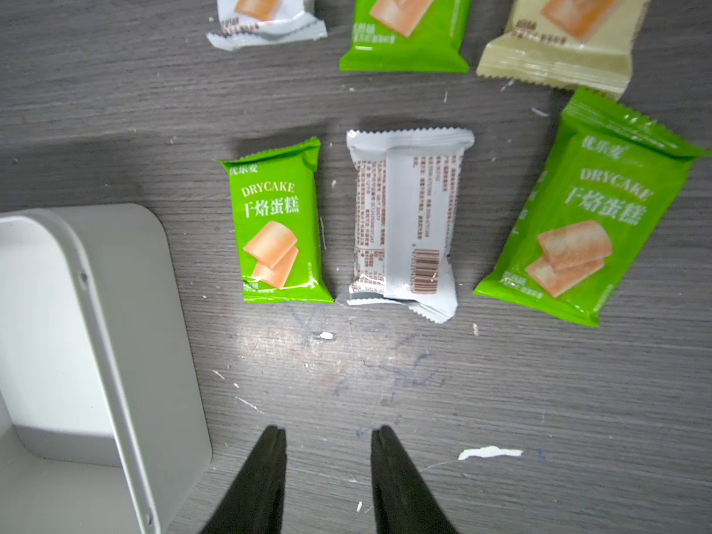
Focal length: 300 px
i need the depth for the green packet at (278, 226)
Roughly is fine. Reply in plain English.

From the lens, the green packet at (278, 226) is about 149 millimetres away.

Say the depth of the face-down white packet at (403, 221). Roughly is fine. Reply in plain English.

The face-down white packet at (403, 221) sits 141 millimetres from the camera.

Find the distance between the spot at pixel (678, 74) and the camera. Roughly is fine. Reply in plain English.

The spot at pixel (678, 74) is at a depth of 127 millimetres.

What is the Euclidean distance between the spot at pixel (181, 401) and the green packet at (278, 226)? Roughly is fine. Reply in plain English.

The real-world distance between the spot at pixel (181, 401) and the green packet at (278, 226) is approximately 123 millimetres.

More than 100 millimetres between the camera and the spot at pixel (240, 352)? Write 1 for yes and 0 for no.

1

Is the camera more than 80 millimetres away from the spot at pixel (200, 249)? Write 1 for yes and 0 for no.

1

